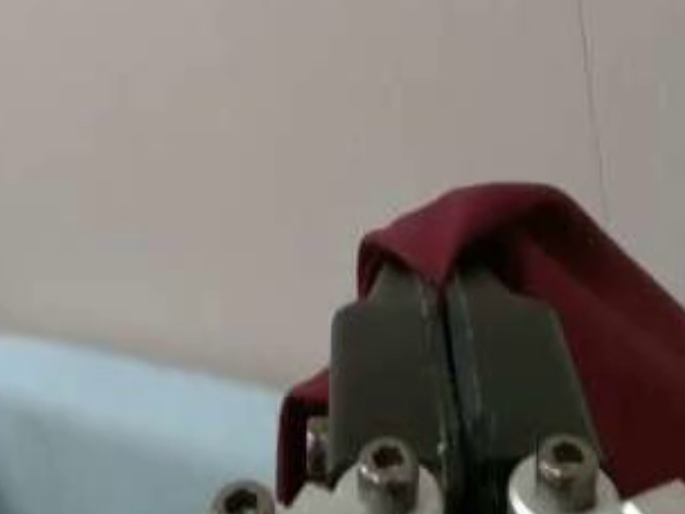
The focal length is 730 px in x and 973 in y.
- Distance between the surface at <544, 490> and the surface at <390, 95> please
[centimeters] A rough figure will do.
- Approx. 62 cm
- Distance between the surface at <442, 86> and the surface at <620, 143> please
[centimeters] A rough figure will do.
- Approx. 16 cm
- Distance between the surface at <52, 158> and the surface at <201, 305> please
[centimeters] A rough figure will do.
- Approx. 30 cm
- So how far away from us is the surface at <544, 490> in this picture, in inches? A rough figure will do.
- Approx. 3 in
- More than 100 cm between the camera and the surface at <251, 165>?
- No
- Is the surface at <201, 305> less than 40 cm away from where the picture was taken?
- No
